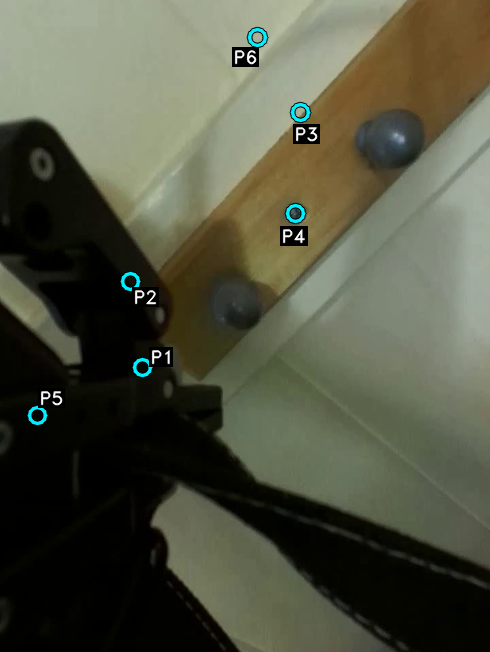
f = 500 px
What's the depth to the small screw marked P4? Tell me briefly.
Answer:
That's 19.4 centimeters.
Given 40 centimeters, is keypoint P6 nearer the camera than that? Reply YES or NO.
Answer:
YES
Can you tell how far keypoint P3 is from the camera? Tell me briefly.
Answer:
Roughly 19.3 centimeters.
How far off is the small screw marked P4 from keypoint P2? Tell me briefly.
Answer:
Straight line: 10.2 centimeters.
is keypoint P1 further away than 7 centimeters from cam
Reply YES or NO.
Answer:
YES
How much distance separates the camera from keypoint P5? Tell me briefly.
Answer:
Roughly 7.5 centimeters from the viewpoint.
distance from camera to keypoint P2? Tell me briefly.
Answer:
It's 10.9 centimeters away.
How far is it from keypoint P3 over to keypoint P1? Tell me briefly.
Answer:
Looks like 12.7 centimeters.
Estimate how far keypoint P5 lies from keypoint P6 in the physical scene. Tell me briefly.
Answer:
Close to 18.5 centimeters.
